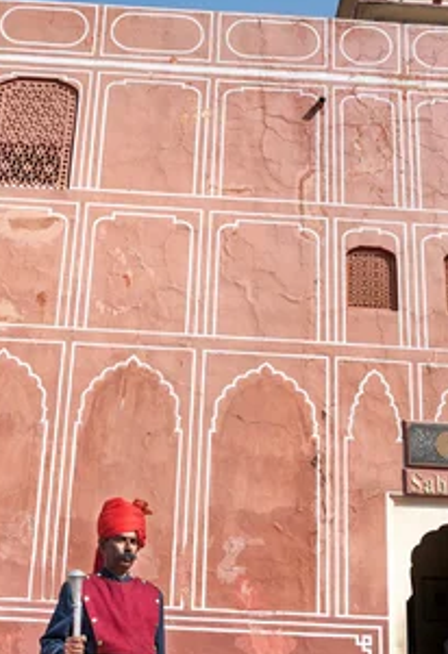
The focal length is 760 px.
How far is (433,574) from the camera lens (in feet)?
34.7

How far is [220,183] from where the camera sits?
936 centimetres

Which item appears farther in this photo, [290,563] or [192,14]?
[192,14]

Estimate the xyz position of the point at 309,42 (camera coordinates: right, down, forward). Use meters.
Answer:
(1.09, -3.57, 10.23)

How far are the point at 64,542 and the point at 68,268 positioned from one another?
3108 millimetres

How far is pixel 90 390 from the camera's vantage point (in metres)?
8.21

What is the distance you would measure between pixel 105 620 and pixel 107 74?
8012 millimetres

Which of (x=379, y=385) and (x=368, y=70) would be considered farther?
(x=368, y=70)

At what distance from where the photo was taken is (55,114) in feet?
32.0

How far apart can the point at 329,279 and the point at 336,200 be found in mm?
1066

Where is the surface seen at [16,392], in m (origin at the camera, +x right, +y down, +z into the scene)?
(-2.24, 0.71, 8.16)

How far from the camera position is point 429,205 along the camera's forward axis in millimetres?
9381

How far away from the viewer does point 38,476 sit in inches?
308

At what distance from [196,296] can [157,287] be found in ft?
1.50

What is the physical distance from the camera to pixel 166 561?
7500 millimetres

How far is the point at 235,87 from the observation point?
391 inches

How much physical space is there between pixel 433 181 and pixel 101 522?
7.21 metres

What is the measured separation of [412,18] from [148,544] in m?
12.6

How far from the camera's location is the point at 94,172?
9370 mm

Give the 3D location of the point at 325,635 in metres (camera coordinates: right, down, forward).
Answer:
(1.02, 3.09, 7.29)
